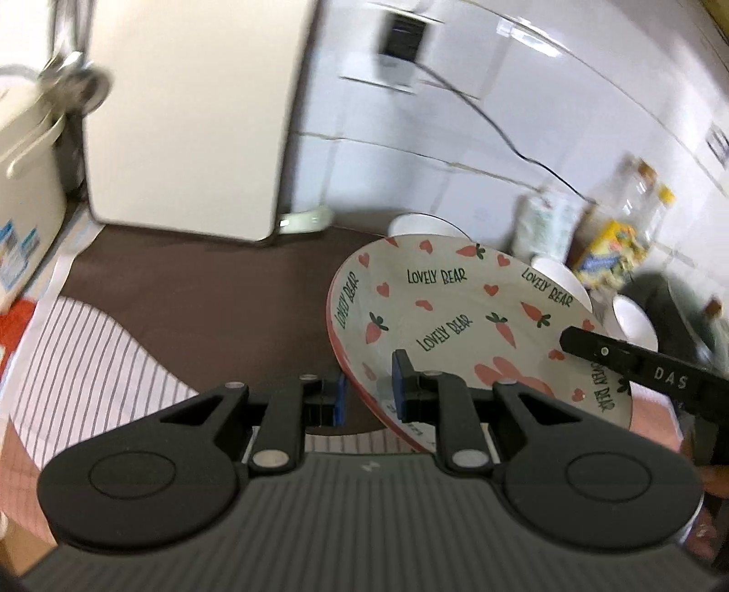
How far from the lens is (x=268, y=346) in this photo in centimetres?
32.2

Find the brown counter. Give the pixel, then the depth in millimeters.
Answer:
[205, 283], 352 millimeters

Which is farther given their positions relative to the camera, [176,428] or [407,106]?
[407,106]

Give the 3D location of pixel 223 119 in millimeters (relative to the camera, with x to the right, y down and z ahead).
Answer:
(-141, -162, 292)

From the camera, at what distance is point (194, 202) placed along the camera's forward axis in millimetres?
343

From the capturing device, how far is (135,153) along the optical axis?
29.7 cm

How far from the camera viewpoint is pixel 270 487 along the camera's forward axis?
0.05 metres

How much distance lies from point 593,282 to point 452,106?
366 millimetres

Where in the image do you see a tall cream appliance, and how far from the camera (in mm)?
[191,114], 283 mm

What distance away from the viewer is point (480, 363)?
0.651 ft

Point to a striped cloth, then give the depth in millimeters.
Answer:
[82, 364], 245 millimeters

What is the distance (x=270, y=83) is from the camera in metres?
0.28

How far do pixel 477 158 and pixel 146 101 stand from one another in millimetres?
387

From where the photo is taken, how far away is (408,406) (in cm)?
10.1

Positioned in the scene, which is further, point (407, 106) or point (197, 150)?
point (407, 106)

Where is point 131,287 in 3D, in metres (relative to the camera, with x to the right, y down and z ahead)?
(-0.262, 0.005, 0.320)

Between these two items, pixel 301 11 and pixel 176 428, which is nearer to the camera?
pixel 176 428

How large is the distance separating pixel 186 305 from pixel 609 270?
612 millimetres

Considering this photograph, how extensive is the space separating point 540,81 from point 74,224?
627mm

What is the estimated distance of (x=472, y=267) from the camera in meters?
0.25
